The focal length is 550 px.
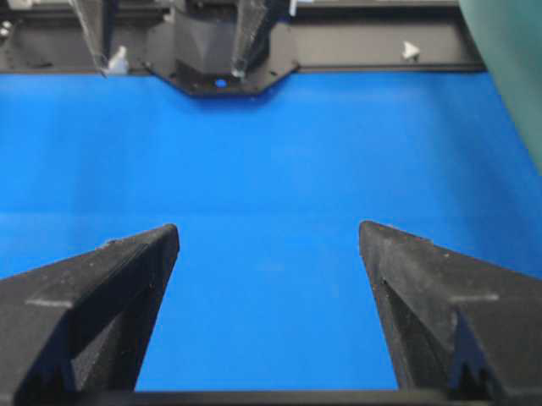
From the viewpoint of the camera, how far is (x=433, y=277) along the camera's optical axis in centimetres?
10.3

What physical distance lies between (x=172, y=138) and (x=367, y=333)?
305 millimetres

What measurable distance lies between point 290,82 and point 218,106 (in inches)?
3.81

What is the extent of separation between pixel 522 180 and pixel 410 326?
536 millimetres

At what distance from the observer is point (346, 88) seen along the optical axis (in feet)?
2.229

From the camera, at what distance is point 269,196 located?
0.578 m

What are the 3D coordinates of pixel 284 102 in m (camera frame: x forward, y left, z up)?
(0.663, -0.021, 0.130)

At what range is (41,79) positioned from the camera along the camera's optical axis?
0.669 metres

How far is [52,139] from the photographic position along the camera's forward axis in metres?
0.608

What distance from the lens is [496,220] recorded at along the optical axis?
566mm

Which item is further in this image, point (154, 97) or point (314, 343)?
point (154, 97)

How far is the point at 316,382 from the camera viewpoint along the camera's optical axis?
1.496ft

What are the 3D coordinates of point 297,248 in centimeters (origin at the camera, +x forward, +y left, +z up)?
(54.0, -3.0, -3.7)

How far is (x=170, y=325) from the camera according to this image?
0.478 metres

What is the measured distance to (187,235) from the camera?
0.540 metres

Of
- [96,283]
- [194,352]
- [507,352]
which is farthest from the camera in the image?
[194,352]

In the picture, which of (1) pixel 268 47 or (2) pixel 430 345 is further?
(1) pixel 268 47

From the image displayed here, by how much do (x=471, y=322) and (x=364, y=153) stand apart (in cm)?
54.5

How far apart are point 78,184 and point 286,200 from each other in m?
0.216

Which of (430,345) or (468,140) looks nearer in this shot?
(430,345)

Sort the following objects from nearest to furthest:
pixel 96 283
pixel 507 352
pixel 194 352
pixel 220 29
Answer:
pixel 507 352, pixel 96 283, pixel 194 352, pixel 220 29

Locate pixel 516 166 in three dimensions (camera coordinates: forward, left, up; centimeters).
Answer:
(61.1, -27.7, 4.9)

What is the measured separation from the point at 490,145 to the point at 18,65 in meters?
0.583
